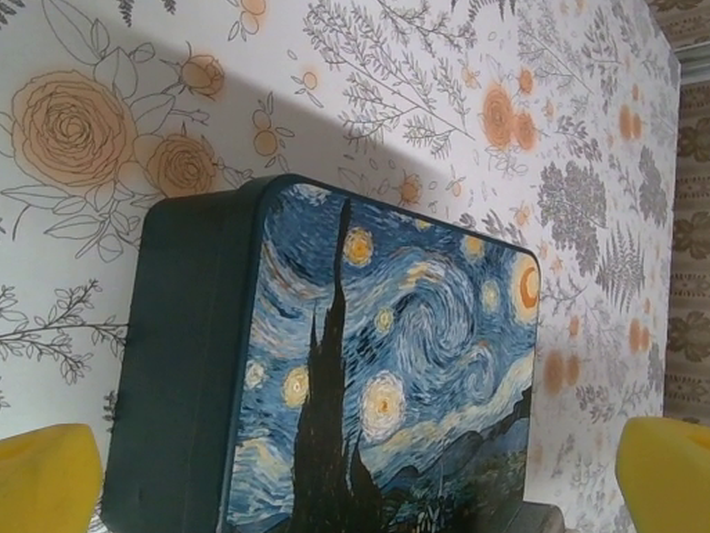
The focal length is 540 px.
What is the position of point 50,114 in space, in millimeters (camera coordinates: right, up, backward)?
(-100, 50, -173)

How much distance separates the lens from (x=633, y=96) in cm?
60.7

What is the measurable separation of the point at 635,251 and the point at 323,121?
49.2cm

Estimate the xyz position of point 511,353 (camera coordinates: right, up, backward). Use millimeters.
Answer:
(71, -40, -248)

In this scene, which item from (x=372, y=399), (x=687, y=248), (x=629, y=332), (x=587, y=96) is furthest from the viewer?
(x=687, y=248)

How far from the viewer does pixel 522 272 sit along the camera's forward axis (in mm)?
254

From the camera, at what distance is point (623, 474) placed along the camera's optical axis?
0.311ft

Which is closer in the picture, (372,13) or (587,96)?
(372,13)

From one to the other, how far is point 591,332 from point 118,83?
472 millimetres

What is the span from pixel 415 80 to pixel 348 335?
0.652ft

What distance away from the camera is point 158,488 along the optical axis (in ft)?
0.532

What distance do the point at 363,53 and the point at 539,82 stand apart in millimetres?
211

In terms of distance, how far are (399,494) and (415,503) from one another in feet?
0.039

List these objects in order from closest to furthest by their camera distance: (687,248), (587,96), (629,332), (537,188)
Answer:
(537,188) → (587,96) → (629,332) → (687,248)

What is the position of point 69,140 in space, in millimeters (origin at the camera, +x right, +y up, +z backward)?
(-96, 42, -178)

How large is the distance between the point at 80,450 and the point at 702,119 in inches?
36.00

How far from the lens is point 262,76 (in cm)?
23.4

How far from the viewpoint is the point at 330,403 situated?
165 mm

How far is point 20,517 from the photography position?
0.242 feet

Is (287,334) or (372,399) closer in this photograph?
(287,334)

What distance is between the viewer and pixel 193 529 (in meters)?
0.144

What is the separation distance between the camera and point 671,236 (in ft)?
2.391

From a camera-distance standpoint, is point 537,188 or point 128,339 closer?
point 128,339
